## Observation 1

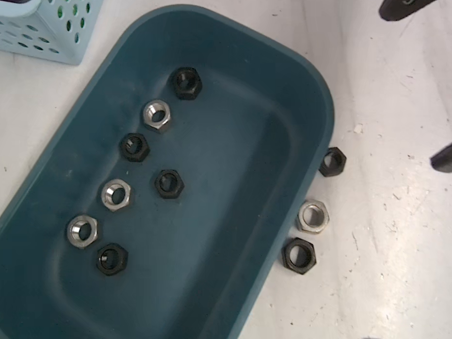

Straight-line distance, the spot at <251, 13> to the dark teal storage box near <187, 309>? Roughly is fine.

0.25 m

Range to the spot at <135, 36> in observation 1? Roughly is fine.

0.24 m

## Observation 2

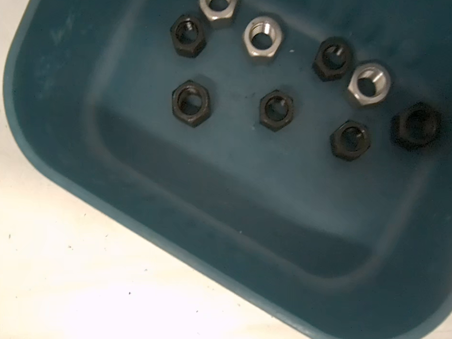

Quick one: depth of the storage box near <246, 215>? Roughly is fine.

0.22 m

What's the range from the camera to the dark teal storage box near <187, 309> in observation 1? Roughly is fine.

0.25 m

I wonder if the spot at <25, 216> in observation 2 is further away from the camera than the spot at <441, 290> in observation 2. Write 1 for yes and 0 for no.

1

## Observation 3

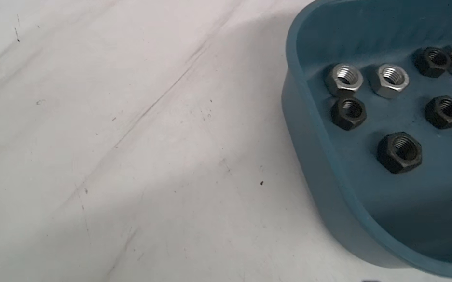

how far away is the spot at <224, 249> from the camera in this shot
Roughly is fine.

0.20 m

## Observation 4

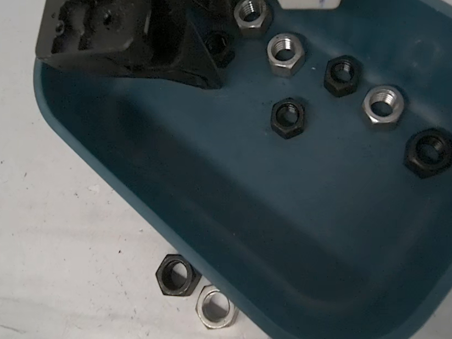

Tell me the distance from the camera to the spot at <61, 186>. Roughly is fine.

0.27 m

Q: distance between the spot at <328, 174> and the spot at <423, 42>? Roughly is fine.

0.09 m

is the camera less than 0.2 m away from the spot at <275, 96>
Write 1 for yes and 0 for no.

0

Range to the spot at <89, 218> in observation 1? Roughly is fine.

0.25 m

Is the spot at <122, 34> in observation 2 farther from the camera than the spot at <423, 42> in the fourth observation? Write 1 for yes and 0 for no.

1

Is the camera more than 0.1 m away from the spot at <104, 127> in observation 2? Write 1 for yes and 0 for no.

1

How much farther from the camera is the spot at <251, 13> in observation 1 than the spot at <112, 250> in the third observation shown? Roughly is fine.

0.11 m

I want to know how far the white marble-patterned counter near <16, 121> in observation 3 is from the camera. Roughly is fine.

0.21 m

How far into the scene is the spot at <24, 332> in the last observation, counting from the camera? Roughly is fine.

0.25 m

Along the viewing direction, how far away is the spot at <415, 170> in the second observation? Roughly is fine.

0.21 m

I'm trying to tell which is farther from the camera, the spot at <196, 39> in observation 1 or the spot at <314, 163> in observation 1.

the spot at <196, 39> in observation 1

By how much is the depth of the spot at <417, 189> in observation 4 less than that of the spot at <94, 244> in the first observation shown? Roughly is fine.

0.04 m

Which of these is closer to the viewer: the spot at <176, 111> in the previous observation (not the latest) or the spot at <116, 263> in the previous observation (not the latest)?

the spot at <116, 263> in the previous observation (not the latest)

